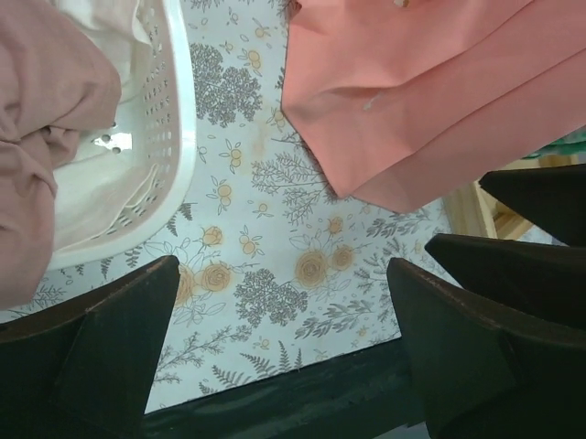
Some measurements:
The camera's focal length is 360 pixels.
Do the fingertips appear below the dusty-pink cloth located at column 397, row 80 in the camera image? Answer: Yep
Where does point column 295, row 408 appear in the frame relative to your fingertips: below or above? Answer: Below
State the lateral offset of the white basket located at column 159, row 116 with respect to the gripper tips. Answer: Left 9.2cm
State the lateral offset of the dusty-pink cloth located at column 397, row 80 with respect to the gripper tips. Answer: Right 10.8cm
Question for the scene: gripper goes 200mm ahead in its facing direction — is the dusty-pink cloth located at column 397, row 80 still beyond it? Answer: Yep
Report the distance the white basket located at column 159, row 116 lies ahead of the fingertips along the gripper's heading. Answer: 14.5cm
